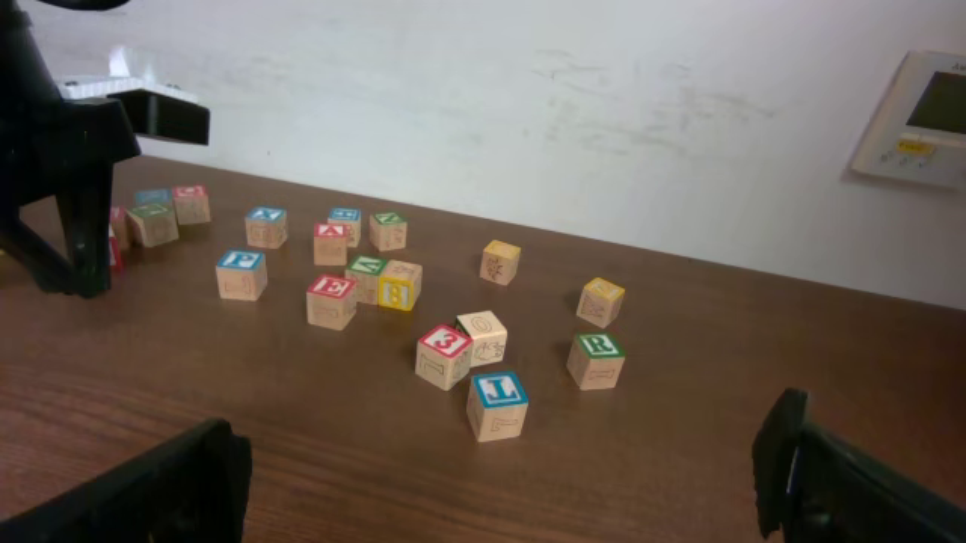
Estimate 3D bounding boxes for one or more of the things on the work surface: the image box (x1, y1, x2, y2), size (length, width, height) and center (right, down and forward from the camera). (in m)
wooden alphabet block: [466, 371, 528, 442], [0.033, 0.028, 0.033], [0.007, 0.090, 0.321] m

